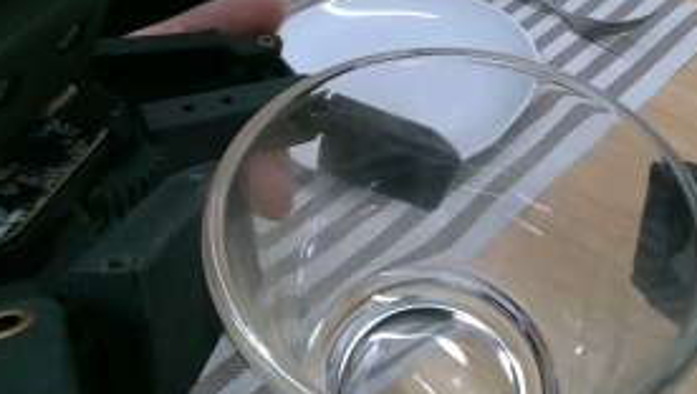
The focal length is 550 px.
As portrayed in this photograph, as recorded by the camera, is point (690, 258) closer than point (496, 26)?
Yes

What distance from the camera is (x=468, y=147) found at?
0.412 ft

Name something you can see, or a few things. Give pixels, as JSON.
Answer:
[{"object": "glass", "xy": [448, 271]}]

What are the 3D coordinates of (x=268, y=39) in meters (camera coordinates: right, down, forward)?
(-0.024, -0.048, 0.166)

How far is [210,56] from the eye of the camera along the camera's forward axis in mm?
159

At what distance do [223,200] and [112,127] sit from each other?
0.197 feet

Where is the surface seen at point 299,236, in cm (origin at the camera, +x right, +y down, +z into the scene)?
(-1.0, 0.8, 12.5)

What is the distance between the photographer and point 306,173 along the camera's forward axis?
11.8 cm

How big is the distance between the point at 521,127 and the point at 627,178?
29 millimetres

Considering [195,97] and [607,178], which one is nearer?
[607,178]

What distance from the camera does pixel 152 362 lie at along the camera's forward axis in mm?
73

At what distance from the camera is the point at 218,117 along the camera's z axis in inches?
5.51

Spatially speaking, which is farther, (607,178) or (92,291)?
(607,178)

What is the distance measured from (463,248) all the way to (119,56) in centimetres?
10.4

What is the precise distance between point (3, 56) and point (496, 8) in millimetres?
342

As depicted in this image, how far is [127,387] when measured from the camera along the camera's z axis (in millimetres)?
74

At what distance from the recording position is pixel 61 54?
4.80 inches

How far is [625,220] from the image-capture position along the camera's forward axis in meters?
0.096
